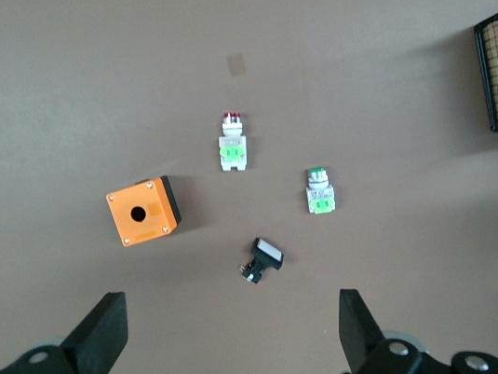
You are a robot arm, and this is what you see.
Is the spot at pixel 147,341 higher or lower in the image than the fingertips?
Lower

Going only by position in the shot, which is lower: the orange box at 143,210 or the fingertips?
The fingertips

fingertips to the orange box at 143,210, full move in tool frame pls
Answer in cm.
14.8 cm left, 3.3 cm down, 33.3 cm forward

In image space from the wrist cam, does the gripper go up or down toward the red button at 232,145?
Up

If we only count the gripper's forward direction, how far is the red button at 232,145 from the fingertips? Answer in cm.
35.5 cm

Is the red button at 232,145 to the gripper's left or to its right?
Left

